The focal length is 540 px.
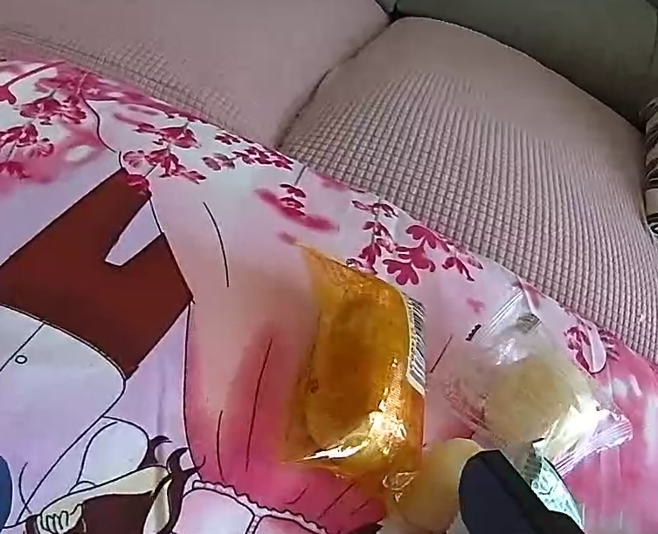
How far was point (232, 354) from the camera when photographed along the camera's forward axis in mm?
228

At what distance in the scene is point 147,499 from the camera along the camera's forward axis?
17.5 centimetres

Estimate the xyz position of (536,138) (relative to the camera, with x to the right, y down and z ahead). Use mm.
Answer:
(217, -132, 513)

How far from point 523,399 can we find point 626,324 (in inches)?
8.84

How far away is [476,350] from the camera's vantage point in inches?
10.46

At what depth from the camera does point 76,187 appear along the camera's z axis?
0.257 meters

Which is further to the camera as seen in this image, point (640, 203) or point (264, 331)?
point (640, 203)

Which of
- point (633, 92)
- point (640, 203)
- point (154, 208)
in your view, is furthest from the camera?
point (633, 92)

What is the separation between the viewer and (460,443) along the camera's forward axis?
212 mm

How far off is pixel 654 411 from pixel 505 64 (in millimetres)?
523

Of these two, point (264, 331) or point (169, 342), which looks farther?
point (264, 331)

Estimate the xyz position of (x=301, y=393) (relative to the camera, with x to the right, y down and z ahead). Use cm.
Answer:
(-1.2, 5.5, 23.0)

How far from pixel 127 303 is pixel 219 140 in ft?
0.500

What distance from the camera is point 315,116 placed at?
45.9 centimetres

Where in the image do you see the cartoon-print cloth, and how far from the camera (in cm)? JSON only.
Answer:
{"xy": [24, 347], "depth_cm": 18.6}

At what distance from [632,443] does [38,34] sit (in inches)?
22.15

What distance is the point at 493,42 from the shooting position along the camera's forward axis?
765 millimetres

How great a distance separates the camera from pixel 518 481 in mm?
96
